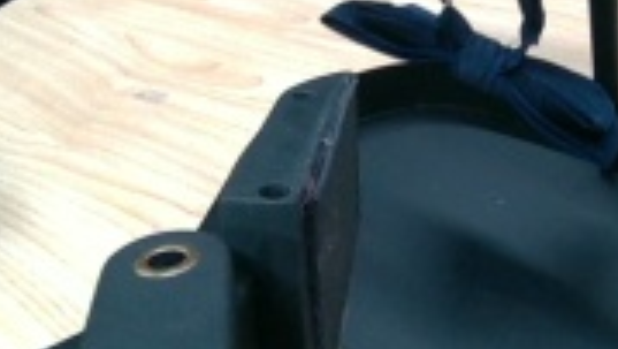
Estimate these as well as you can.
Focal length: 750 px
[request] does the surface at column 174, row 8 sit further than 26 centimetres away from the lens
True or false?
[reply] true
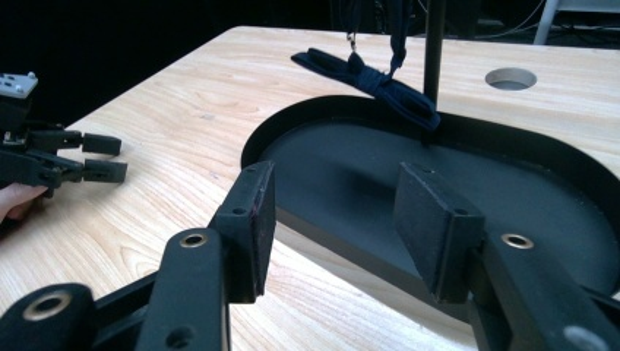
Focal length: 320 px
[request] does the surface at column 275, row 247 sit further than 20 centimetres away from the lens
True or false?
[reply] true
